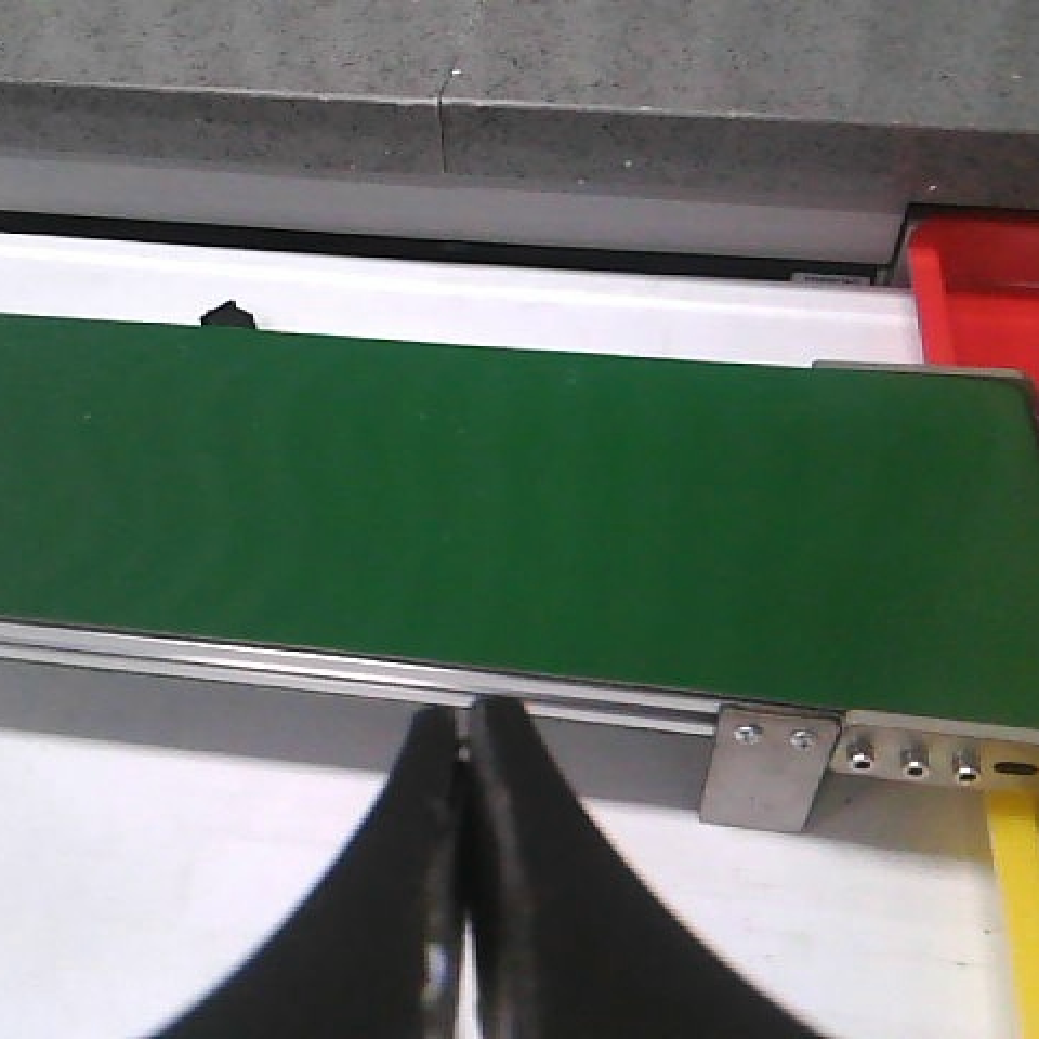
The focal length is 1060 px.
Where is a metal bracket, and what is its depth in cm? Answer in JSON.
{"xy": [771, 752], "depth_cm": 31.1}
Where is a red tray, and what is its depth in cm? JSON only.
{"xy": [1003, 282], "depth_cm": 51.8}
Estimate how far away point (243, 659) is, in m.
0.33
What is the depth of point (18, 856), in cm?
35.5
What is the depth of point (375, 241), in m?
0.58
